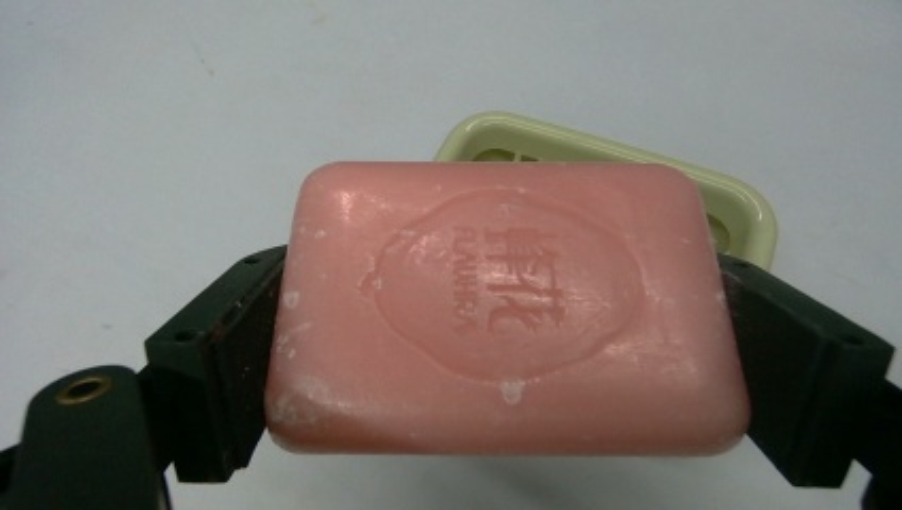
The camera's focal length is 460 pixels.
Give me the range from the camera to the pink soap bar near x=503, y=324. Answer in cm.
Looks like 7.0 centimeters.

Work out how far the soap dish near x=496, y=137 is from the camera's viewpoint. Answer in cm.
Around 18.9 centimeters.

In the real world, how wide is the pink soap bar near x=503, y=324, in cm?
Somewhere near 4.7 centimeters.

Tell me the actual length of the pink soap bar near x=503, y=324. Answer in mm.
It measures roughly 71 millimeters.

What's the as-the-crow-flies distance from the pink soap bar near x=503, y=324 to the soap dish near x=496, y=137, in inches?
5.2 inches or so.

